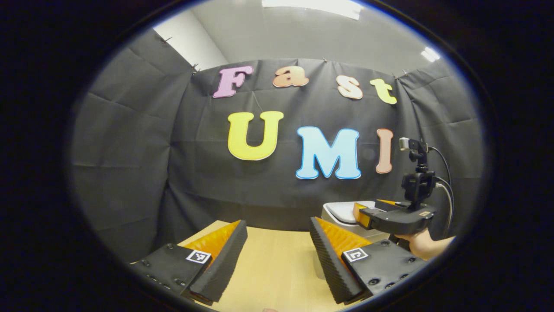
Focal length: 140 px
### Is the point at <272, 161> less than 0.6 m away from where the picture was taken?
no

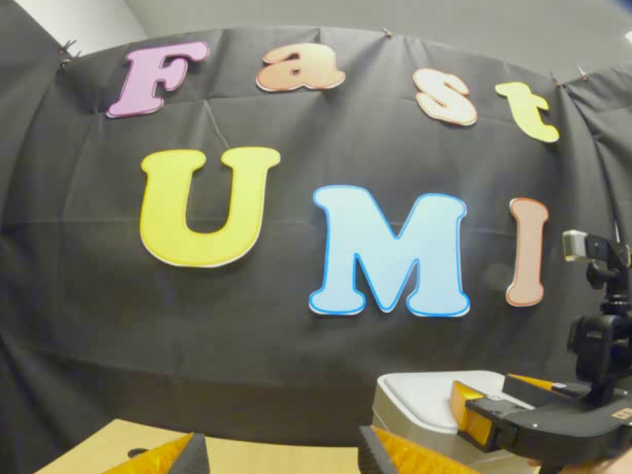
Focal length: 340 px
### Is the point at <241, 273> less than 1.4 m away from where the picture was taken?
yes

